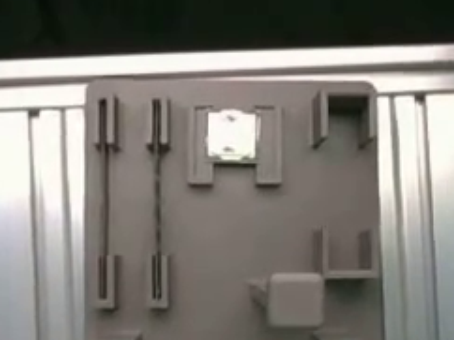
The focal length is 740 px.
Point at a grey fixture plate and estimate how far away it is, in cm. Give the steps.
Location: (250, 177)
Edge pixels: (87, 234), (378, 234)
Apparent size = 378 - 87 = 291 px
True size ~ 20.2 cm
Distance from the camera = focal length * true size / apparent size = 740 * 20.2 / 291 = 51.4 cm
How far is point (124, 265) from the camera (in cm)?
51.8
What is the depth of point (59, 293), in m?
0.526
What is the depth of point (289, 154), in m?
0.527
